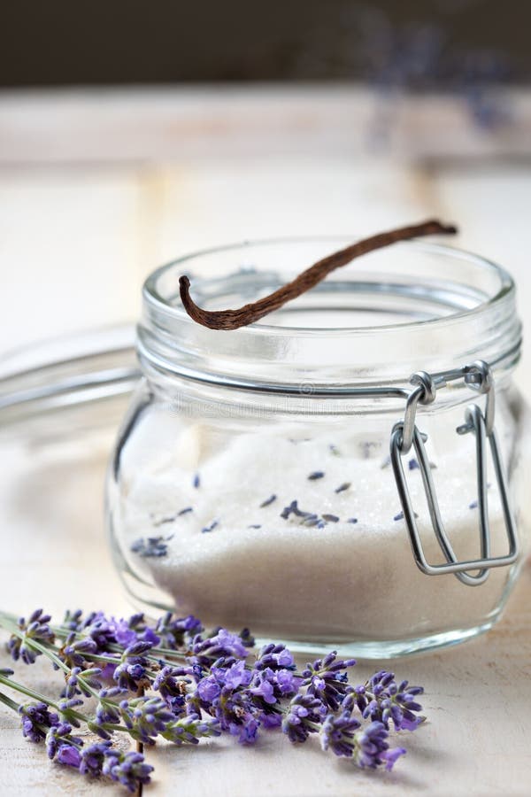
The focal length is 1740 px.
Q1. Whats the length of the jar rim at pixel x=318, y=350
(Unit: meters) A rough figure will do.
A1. 0.10 m.

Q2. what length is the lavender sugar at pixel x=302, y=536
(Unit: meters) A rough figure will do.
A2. 0.10 m.

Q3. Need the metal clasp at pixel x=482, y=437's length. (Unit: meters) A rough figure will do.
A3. 0.05 m.

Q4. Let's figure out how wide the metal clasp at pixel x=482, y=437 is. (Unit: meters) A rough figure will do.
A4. 0.03 m.

